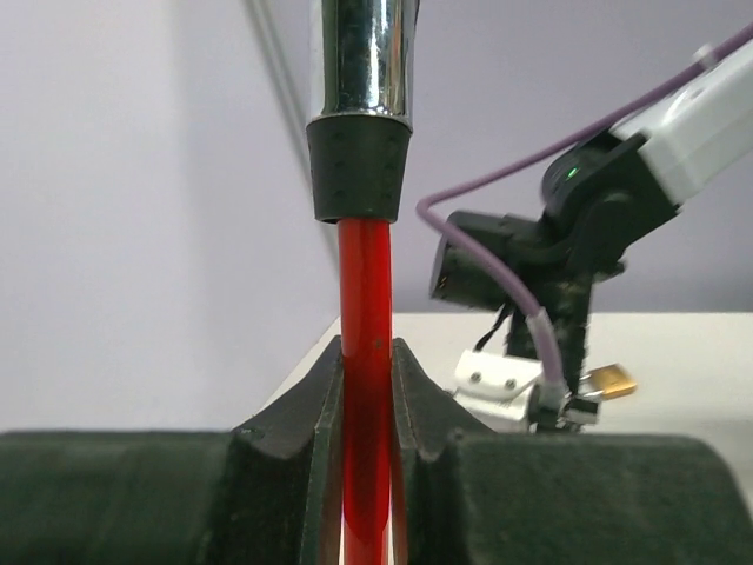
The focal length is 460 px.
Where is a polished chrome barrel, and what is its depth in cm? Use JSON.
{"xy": [361, 38], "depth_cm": 9.5}
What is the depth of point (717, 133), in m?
0.27
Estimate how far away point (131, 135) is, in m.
0.56
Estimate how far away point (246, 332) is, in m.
0.73
